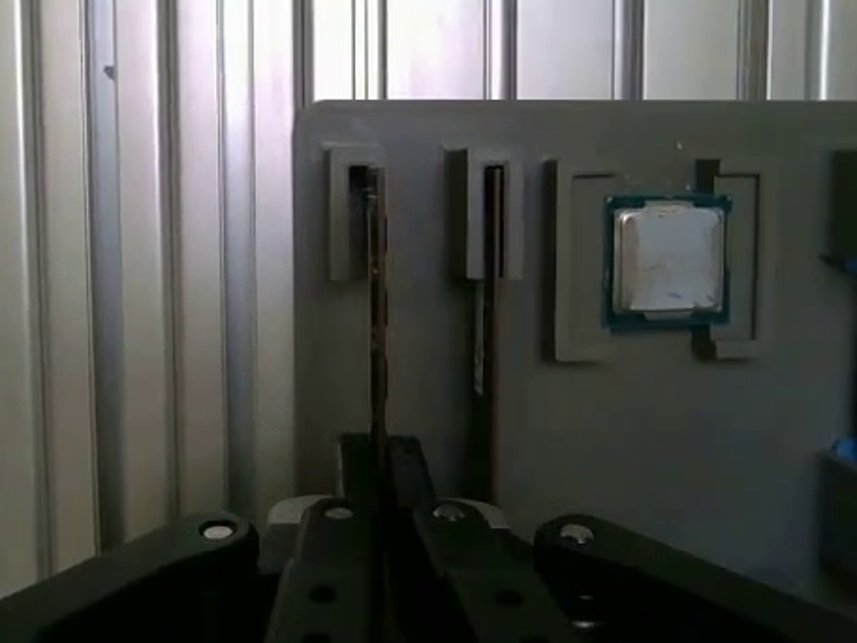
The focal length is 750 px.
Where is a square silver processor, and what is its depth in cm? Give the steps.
Position in the image: (668, 275)
Opposite edges: (669, 202), (669, 316)
Apparent size = 316 - 202 = 114 px
Physical size ≈ 3.2 cm
Distance from the camera = focal length · physical size / apparent size = 750 · 3.2 / 114 = 21.1 cm
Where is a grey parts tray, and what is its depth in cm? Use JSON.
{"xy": [685, 431], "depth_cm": 22.1}
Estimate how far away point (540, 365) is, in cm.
21.8
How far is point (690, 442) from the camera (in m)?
0.221
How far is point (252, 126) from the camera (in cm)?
21.9
